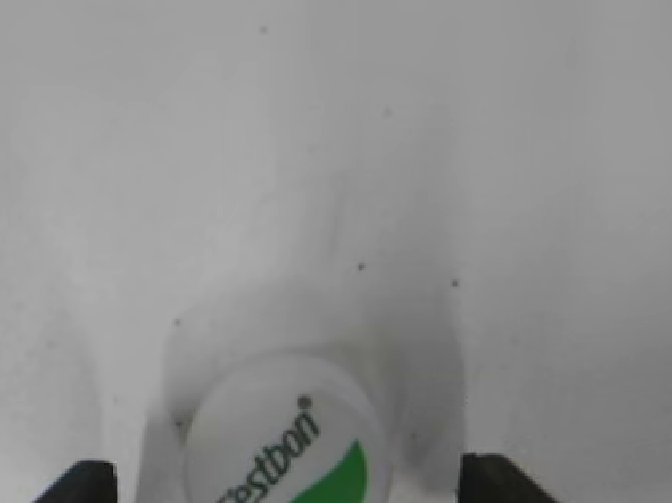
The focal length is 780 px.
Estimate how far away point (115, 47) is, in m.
0.11
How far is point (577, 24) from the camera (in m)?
0.10
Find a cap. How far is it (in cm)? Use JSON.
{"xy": [286, 473], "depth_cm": 10.7}
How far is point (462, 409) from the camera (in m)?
0.12
